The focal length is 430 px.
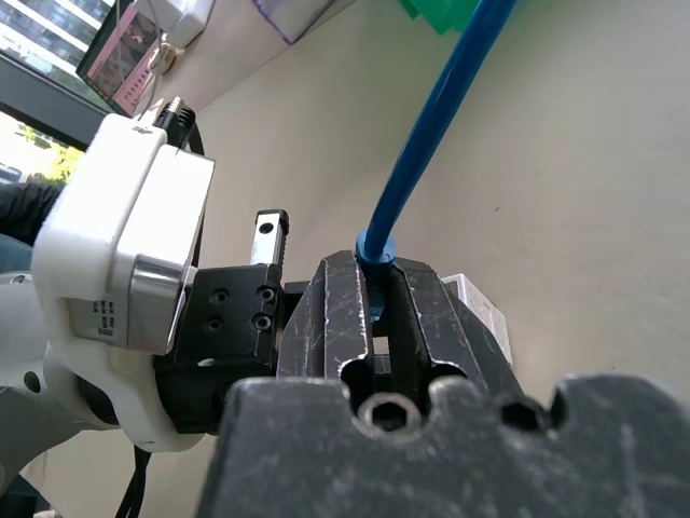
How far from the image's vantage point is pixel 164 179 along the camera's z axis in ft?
0.329

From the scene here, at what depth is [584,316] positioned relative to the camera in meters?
0.130

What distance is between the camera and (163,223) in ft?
0.307

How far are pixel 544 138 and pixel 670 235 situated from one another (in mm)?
59

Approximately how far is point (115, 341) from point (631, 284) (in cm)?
14.2

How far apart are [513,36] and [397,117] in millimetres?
66

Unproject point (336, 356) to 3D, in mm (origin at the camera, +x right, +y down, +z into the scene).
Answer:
(0, 15, 65)

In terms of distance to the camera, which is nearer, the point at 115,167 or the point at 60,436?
the point at 115,167

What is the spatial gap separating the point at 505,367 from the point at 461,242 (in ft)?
0.362

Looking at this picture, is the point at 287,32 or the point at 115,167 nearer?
the point at 115,167

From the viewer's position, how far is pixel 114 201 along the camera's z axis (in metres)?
0.091

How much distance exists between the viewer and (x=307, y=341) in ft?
0.228

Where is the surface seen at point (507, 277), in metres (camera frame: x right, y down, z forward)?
(0.061, 0.007, 0.153)

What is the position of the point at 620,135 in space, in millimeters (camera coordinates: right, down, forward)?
(96, -42, 143)

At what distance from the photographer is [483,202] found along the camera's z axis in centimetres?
17.2

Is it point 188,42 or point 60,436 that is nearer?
point 60,436

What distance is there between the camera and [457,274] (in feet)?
0.502

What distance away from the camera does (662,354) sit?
11.3 centimetres

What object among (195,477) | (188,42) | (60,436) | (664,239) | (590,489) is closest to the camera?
(590,489)

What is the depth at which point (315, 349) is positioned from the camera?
2.65 inches

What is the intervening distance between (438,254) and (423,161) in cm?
10.6

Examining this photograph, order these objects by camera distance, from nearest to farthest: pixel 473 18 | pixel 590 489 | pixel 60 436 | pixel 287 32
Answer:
pixel 590 489, pixel 473 18, pixel 60 436, pixel 287 32

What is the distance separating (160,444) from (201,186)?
0.283 feet
